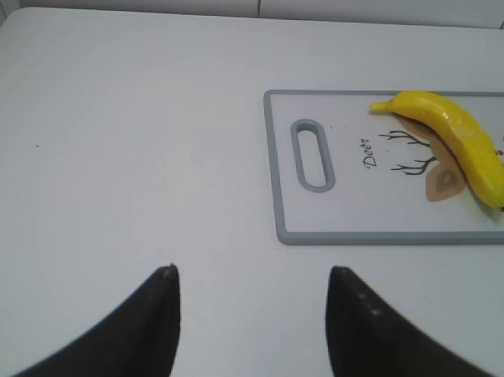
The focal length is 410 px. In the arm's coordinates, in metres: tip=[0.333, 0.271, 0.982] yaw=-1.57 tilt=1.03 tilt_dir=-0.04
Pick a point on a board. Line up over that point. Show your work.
Board: at (345, 214)
Where the gripper would land: below the picture
Gap right in the picture ≈ 0.111 m
Gap up in the picture ≈ 0.188 m
Picture right, in the arm's axes = (cos(yaw), sin(yaw)) = (cos(-1.57), sin(-1.57)) = (0.001, -1.000)
Picture up, in the arm's axes = (-sin(yaw), cos(yaw)) = (1.000, 0.001)
Move = gap right × picture right + gap up × picture up = 0.111 × (0.001, -1.000) + 0.188 × (1.000, 0.001) = (0.188, -0.111) m
Goal = tip + move = (0.333, 0.271) + (0.188, -0.111) = (0.521, 0.160) m
Length of the move = √(0.188² + (-0.111)²) = 0.218 m
Lined up to begin with (within 0.02 m)? 0.218 ≥ 0.02, so no
